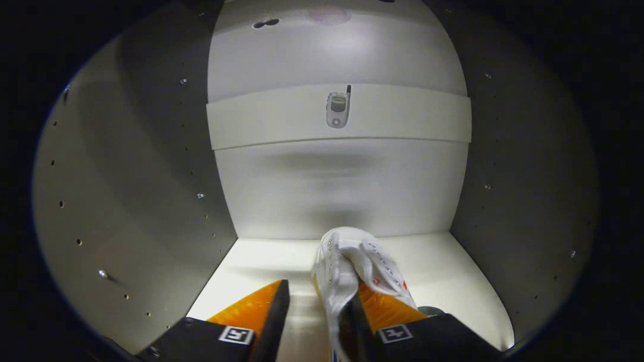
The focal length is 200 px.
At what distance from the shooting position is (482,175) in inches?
7.02

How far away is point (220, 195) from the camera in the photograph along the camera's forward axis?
0.252 meters

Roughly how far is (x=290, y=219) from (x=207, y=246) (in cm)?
12.3

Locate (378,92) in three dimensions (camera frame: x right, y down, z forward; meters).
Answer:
(0.064, -0.116, 0.196)

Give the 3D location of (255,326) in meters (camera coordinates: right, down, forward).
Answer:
(-0.034, 0.082, 0.067)

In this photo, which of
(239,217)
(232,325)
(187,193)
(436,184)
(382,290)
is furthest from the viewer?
(239,217)

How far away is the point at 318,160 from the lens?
0.231 m

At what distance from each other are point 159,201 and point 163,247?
0.051 m

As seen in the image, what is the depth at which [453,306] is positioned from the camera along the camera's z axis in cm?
12.6

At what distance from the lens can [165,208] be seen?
0.145 metres

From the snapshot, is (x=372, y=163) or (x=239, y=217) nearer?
(x=372, y=163)

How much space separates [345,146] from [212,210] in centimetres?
19.3

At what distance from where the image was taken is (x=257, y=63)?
19.2cm

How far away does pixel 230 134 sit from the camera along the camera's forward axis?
225mm

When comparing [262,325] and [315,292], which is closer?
[262,325]

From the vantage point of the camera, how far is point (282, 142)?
226mm

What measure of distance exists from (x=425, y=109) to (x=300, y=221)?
235mm

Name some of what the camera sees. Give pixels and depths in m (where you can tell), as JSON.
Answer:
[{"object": "side walls", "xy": [141, 186]}, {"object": "white cross rail", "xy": [266, 123], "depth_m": 0.218}, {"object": "white shoe cabinet", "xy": [266, 263], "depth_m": 0.226}, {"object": "flip phone", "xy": [337, 109], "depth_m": 0.207}, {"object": "white lace-up shoe", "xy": [349, 255]}, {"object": "back wall", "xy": [338, 186], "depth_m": 0.241}]
